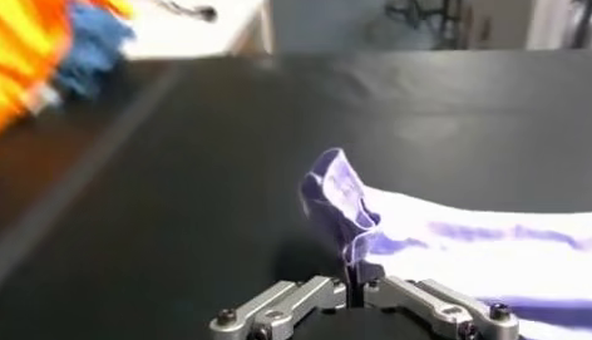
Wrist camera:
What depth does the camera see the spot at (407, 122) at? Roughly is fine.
43 centimetres
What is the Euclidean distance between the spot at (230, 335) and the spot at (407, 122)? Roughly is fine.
33 centimetres
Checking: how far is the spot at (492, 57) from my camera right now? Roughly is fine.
55 centimetres
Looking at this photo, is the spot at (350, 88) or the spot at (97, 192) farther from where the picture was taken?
the spot at (350, 88)
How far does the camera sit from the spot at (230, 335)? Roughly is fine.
16 centimetres
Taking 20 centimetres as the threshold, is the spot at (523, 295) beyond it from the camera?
yes
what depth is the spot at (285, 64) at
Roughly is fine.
59 centimetres
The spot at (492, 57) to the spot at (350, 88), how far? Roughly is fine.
22 centimetres
